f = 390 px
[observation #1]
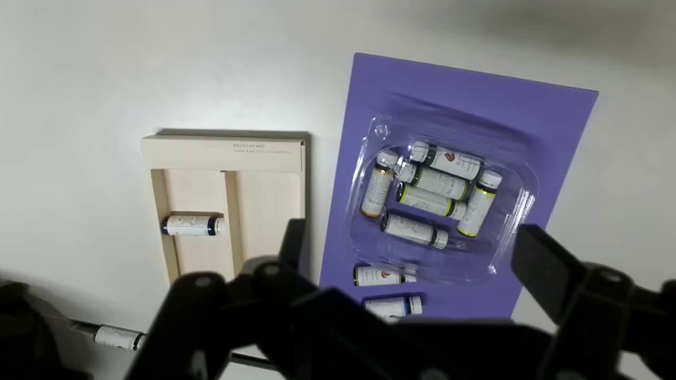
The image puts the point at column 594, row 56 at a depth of 392 mm.
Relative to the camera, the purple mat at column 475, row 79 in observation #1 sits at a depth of 406 mm.
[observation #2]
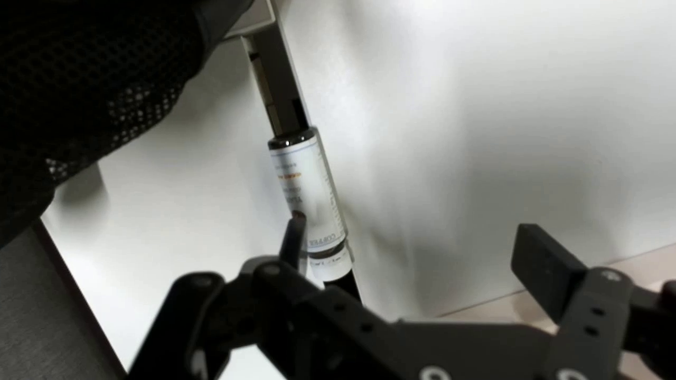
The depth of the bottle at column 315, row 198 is 189 mm.
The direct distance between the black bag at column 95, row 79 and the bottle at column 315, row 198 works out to 105 mm.
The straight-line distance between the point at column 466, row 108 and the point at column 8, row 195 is 170 mm.
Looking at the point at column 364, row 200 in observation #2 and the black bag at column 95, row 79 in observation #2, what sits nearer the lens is the black bag at column 95, row 79 in observation #2.
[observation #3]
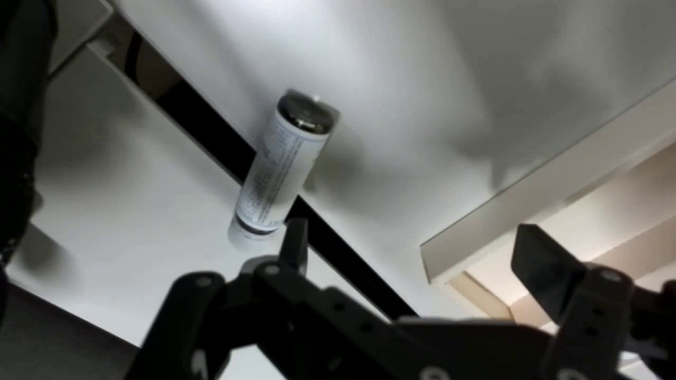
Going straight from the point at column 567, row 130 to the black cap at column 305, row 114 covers 121 mm.
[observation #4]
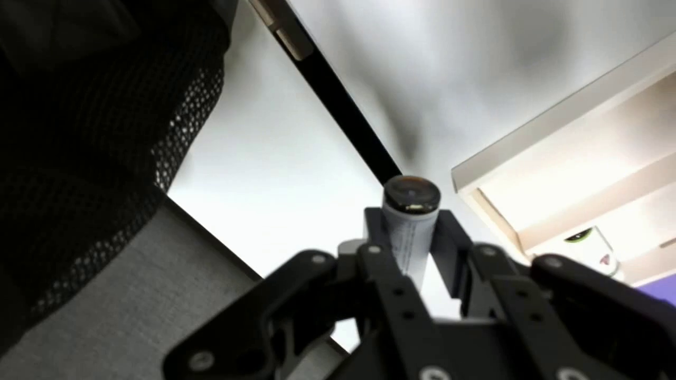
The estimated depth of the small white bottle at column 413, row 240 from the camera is 167 mm.
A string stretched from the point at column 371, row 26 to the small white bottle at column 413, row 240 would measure 131 mm.
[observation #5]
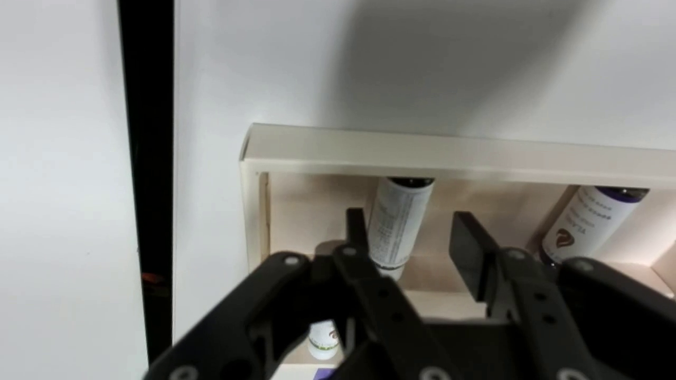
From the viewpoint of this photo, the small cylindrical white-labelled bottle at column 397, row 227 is 175 mm away.
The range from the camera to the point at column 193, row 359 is 81 mm.
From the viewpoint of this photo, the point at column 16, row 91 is 154 mm away.
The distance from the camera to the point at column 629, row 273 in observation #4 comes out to 325 mm.
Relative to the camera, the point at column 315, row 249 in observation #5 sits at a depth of 219 mm.
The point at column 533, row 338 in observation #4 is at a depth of 80 mm.
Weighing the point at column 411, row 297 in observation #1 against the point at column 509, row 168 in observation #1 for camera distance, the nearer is the point at column 509, row 168 in observation #1.
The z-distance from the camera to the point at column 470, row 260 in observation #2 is 208 mm.
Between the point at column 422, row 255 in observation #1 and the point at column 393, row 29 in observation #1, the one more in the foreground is the point at column 393, row 29 in observation #1.
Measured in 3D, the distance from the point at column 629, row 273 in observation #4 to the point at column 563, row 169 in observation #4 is 127 mm.
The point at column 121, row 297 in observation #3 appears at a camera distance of 238 mm.
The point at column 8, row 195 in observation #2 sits 97 mm from the camera.
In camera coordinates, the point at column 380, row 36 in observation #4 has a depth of 227 mm.
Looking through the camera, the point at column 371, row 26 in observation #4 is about 224 mm away.
